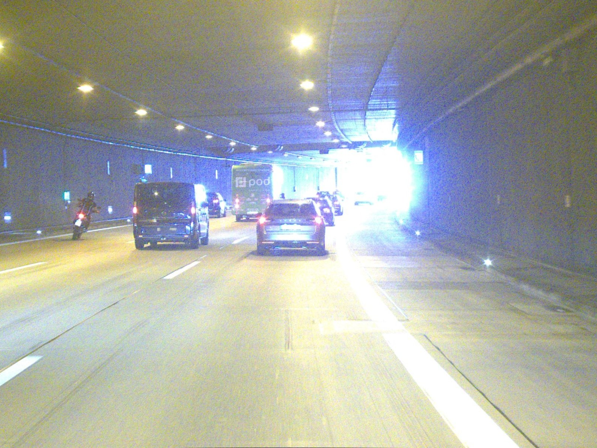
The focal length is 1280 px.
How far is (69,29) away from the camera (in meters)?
26.2

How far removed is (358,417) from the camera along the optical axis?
8.97 meters

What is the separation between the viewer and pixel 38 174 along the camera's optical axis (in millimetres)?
50616

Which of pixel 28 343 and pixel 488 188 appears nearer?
pixel 28 343

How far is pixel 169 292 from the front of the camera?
20.2 m

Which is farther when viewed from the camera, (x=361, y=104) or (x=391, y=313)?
(x=361, y=104)

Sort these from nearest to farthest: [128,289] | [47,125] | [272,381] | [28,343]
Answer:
[272,381]
[28,343]
[128,289]
[47,125]

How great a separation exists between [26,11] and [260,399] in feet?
51.8

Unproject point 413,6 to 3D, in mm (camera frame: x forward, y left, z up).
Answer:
(24792, -2231, 4183)

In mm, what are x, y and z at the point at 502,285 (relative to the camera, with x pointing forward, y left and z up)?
(22625, -3607, -1067)

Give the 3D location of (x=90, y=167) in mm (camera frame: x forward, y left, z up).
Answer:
(60232, 9802, 2642)

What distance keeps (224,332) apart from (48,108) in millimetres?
35407

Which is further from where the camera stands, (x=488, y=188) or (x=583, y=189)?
(x=488, y=188)

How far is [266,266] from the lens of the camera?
28.2 m

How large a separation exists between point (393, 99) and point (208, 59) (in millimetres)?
18326

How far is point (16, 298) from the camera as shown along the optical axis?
18777 mm

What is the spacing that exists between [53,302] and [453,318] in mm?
5812

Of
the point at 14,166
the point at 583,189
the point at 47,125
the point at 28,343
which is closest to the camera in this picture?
the point at 28,343

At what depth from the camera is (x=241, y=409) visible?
9.17 metres

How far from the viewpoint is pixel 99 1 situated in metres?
22.5

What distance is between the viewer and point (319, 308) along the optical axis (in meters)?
17.5

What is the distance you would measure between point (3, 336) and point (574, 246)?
12.5 m

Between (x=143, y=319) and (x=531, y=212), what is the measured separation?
14.3 meters
